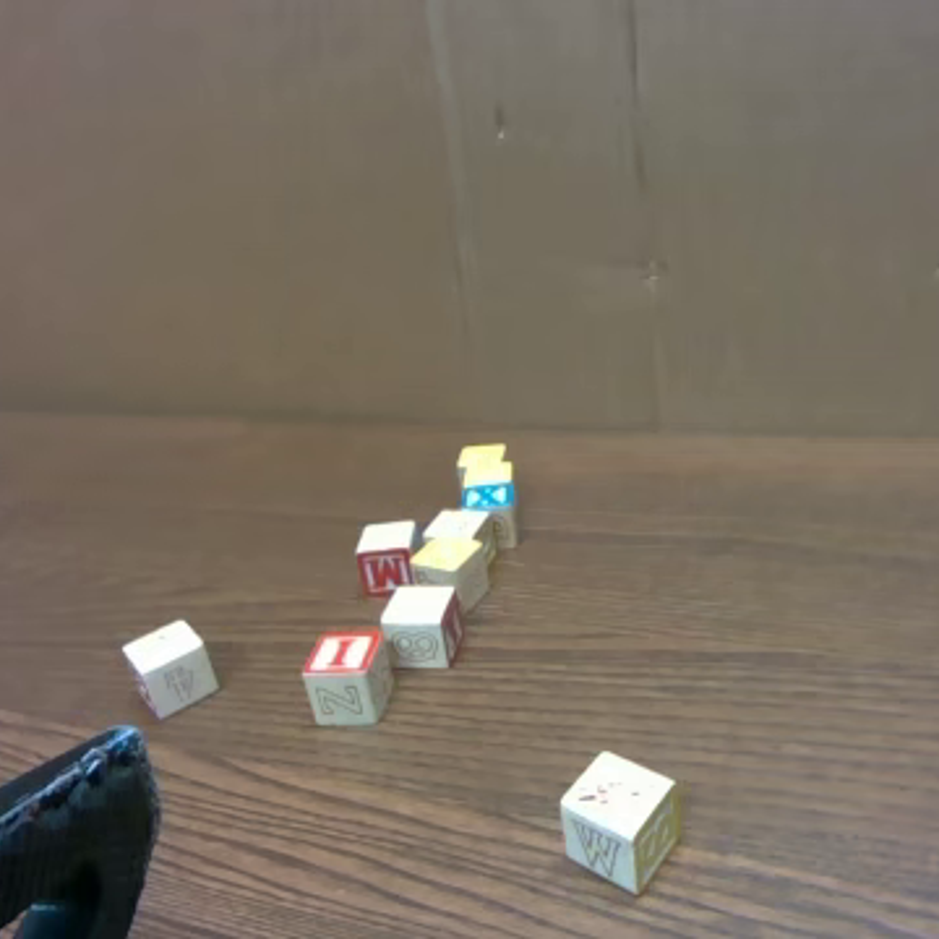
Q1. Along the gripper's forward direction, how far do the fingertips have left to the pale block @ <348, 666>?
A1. Around 9.1 in.

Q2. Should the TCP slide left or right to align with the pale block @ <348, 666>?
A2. Left.

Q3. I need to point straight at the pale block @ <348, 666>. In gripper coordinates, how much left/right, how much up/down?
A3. 3.7 in left, 6.5 in down.

